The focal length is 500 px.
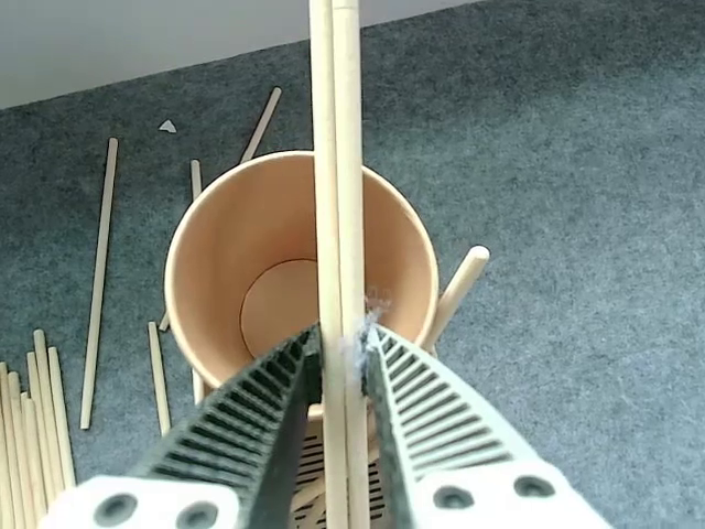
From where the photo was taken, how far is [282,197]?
16.8cm

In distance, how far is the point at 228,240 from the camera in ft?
0.554

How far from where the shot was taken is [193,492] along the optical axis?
0.074 metres

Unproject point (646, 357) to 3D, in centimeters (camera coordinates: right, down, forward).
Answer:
(19.3, 6.1, 32.7)

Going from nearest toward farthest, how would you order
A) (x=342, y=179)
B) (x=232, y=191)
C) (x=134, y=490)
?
(x=134, y=490) → (x=342, y=179) → (x=232, y=191)

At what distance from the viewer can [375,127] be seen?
1.207 feet

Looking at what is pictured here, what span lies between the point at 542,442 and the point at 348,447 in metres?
0.218

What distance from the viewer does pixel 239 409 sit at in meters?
0.096

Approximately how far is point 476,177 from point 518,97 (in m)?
0.080

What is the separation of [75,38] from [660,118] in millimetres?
423

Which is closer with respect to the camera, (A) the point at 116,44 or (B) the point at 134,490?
(B) the point at 134,490

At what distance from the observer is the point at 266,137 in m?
0.359

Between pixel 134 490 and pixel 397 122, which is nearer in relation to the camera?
pixel 134 490

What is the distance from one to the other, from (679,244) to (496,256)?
0.441 feet

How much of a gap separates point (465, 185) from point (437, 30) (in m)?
0.137

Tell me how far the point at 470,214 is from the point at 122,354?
24.5 centimetres

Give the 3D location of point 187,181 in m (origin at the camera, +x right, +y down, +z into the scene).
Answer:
(-0.113, -0.057, 0.344)

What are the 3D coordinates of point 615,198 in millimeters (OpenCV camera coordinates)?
(191, -48, 362)

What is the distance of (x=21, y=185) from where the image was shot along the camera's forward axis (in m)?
0.334

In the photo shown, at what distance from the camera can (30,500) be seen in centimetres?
27.5

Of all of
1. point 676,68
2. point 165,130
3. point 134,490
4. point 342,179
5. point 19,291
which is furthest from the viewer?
point 676,68

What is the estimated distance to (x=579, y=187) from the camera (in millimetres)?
363

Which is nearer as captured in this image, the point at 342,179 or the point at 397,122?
the point at 342,179
